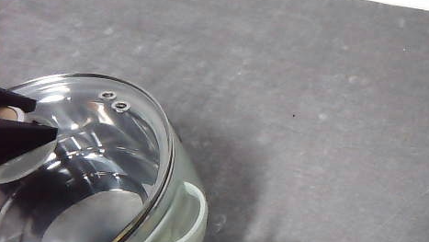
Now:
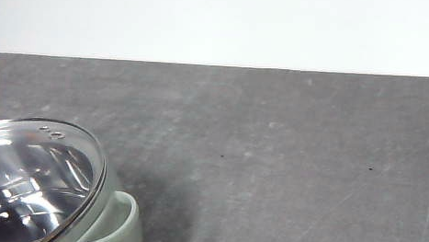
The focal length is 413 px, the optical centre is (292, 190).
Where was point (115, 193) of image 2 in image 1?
[183, 184]
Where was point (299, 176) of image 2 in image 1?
[379, 153]
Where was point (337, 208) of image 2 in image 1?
[419, 201]
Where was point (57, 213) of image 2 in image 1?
[121, 176]
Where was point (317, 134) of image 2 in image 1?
[404, 99]
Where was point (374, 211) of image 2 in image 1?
out of view
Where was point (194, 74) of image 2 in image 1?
[268, 0]
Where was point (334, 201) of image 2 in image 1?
[417, 191]
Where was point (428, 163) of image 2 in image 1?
out of view
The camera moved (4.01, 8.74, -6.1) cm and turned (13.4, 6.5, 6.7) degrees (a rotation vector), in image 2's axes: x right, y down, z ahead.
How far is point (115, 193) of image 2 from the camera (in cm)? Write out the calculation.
In image 1: (183, 184)
Lens distortion: small
Without the rotation = (183, 184) rotated by (-13.4, -6.5, -6.7) degrees = (133, 300)
Disparity in y = 300 − 193 = 107 px
Pixels from centre = 300 − 190 = 110 px
Depth = (focal length × move down − pixels from centre × move ahead) / disparity = (413 × 8.74 − 110 × (-6.1)) / 107 = (3609.62 − (-671)) / 107 = 4280.62 / 107 = 40.0 cm
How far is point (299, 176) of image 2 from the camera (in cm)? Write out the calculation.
In image 1: (379, 153)
Lens distortion: small
Without the rotation = (379, 153) rotated by (-13.4, -6.5, -6.7) degrees = (332, 243)
Disparity in y = 243 − 176 = 67 px
Pixels from centre = 243 − 190 = 53 px
Depth = (focal length × move down − pixels from centre × move ahead) / disparity = (413 × 8.74 − 53 × (-6.1)) / 67 = (3609.62 − (-323.3)) / 67 = 3932.92 / 67 = 58.7 cm
